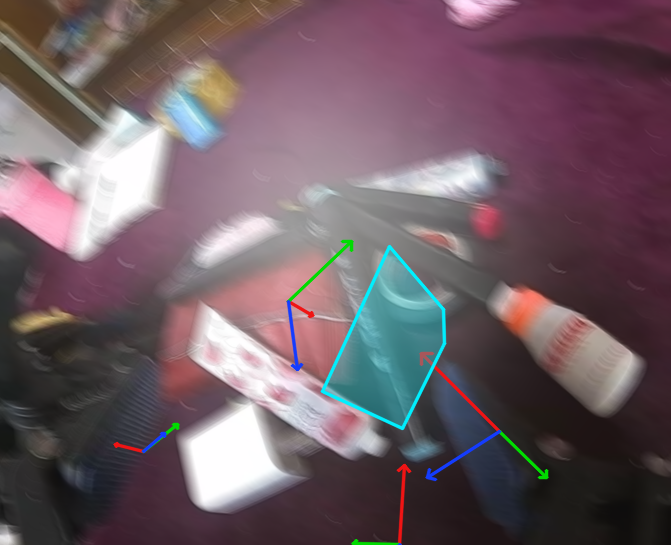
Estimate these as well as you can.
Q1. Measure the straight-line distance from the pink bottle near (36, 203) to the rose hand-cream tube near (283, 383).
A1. 0.48 m

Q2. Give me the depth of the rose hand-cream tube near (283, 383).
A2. 0.18 m

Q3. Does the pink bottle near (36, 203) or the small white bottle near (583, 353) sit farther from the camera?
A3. the pink bottle

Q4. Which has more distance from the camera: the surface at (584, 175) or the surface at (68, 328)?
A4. the surface at (68, 328)

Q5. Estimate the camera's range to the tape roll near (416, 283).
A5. 0.20 m

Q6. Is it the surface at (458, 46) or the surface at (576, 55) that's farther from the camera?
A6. the surface at (458, 46)

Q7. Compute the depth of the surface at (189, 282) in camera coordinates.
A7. 0.25 m

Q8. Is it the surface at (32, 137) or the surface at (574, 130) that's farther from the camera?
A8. the surface at (32, 137)

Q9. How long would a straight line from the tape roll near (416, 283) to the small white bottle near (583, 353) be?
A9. 0.10 m

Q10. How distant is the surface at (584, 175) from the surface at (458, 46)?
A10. 0.17 m

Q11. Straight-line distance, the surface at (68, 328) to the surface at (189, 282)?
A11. 0.12 m

